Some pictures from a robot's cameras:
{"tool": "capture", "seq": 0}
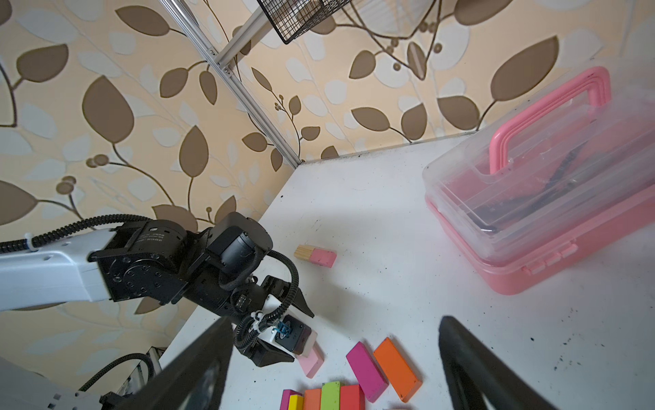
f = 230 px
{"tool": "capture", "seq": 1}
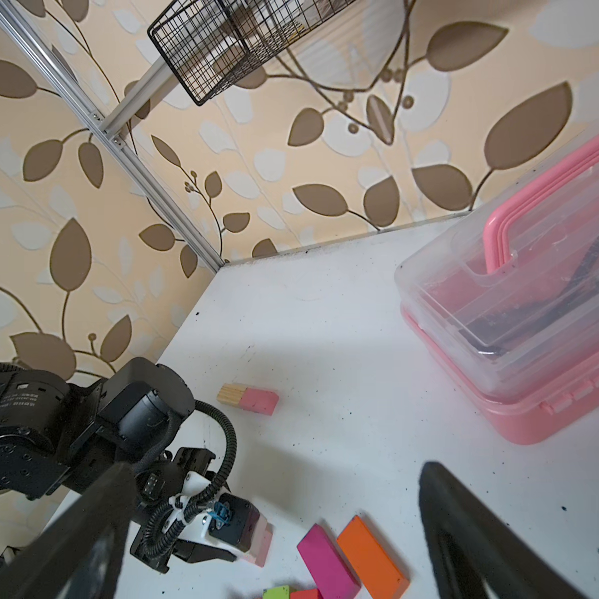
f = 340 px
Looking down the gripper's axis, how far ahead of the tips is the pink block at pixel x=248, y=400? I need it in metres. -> 0.333 meters
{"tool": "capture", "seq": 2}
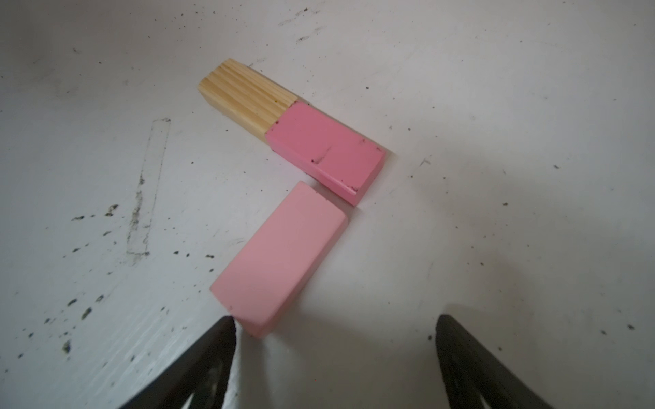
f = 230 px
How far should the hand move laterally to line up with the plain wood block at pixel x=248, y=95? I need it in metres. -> Left: 0.053 meters
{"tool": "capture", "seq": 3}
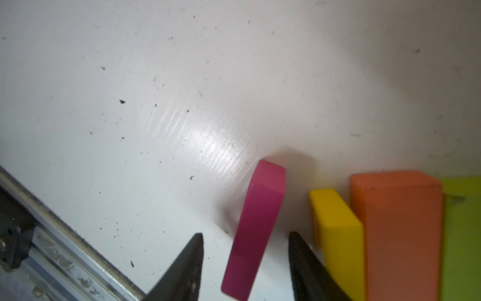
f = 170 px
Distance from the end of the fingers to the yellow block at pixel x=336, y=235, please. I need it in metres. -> 0.049 meters
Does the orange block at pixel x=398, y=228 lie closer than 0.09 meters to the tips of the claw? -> Yes
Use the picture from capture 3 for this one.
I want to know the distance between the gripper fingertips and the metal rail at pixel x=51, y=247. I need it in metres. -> 0.184 meters
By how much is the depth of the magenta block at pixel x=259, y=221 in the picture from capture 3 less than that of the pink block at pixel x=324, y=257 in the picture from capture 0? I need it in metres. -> 0.423 meters
